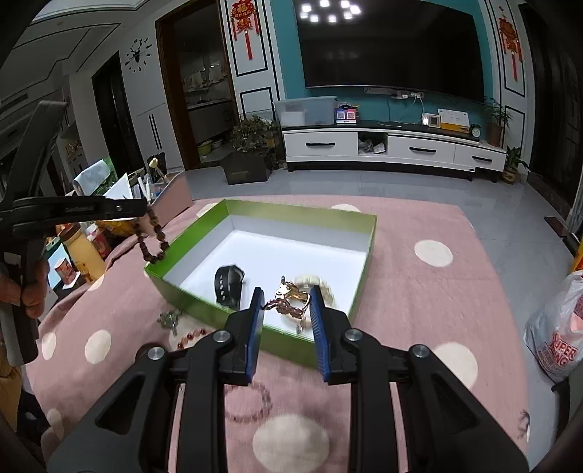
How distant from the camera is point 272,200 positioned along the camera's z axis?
52.3cm

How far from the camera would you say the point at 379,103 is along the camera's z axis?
1590mm

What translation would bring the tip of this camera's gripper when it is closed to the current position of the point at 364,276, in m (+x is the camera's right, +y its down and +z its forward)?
(0.085, 0.009, 0.113)

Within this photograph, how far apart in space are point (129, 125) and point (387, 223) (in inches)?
137.42

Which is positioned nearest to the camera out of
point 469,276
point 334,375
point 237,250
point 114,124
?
point 334,375

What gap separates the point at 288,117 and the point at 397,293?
5.580ft

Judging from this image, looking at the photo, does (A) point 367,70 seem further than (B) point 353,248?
Yes

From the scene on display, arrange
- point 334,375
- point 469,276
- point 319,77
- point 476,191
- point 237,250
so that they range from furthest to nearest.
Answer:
point 319,77 → point 476,191 → point 237,250 → point 469,276 → point 334,375

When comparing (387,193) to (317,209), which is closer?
(317,209)

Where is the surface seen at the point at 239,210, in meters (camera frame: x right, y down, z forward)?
(-0.090, -0.047, 0.407)

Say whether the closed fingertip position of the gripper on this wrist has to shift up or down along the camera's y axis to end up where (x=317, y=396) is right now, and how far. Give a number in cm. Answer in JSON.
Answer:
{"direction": "down", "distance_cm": 12.5}

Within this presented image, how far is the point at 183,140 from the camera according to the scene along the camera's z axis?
2372 mm

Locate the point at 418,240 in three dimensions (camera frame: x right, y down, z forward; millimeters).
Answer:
(228, 7, 348)

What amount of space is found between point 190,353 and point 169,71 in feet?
9.675

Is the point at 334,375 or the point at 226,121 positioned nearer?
the point at 334,375

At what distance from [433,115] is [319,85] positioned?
40.63 inches

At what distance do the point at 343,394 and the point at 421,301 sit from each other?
0.523 feet

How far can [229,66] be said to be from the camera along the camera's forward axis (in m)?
1.644

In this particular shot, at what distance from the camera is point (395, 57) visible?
1.240m

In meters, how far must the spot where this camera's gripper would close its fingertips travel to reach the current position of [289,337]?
0.066

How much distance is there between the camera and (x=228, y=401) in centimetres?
18.6

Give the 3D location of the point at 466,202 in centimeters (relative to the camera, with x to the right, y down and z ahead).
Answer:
(125.7, -24.0, 120.4)

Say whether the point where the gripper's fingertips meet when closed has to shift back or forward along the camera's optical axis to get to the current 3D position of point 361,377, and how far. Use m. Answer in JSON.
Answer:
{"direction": "back", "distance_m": 0.076}

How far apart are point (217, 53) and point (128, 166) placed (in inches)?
101.89

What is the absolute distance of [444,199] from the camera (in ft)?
4.160

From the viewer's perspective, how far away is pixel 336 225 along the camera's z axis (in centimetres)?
33.6

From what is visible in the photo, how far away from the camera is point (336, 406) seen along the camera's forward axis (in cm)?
17.0
